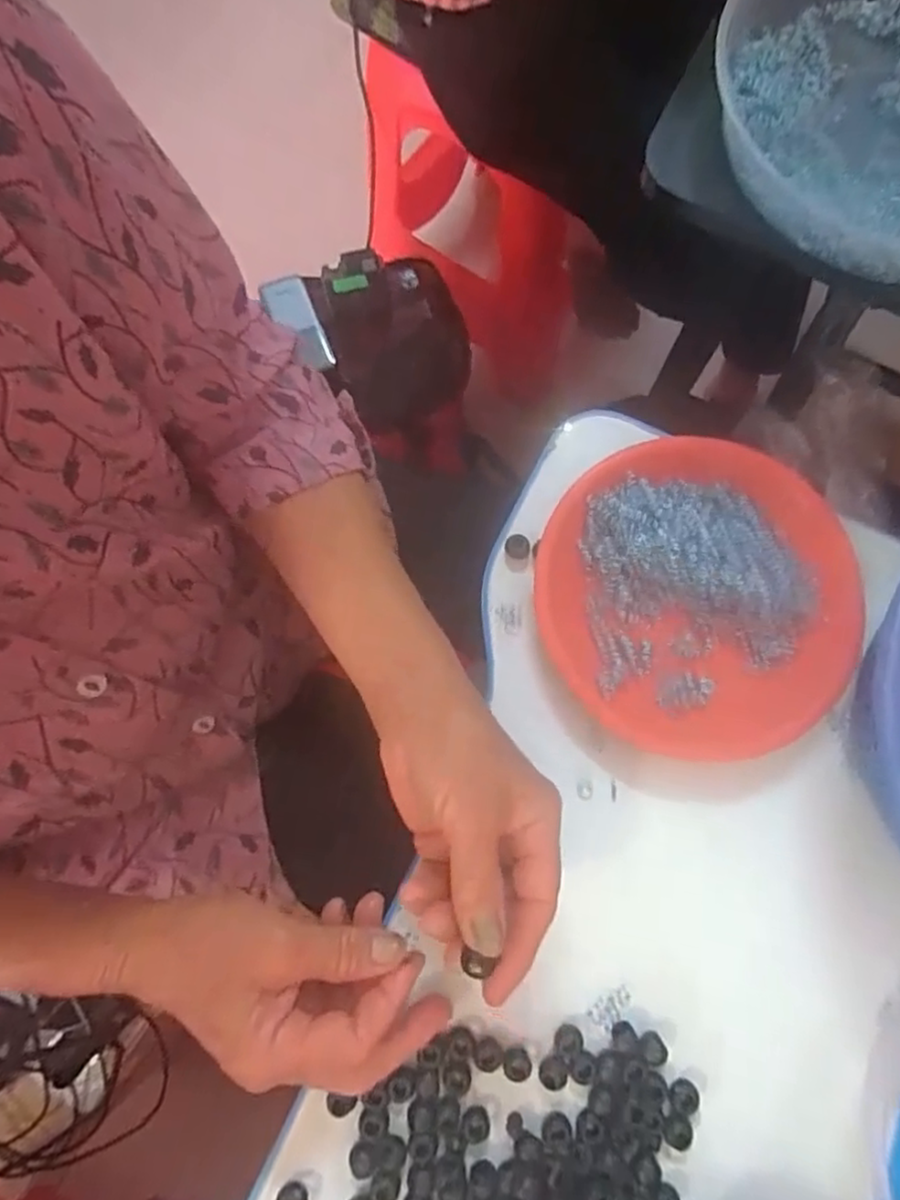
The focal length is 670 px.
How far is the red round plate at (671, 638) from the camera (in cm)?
41.5
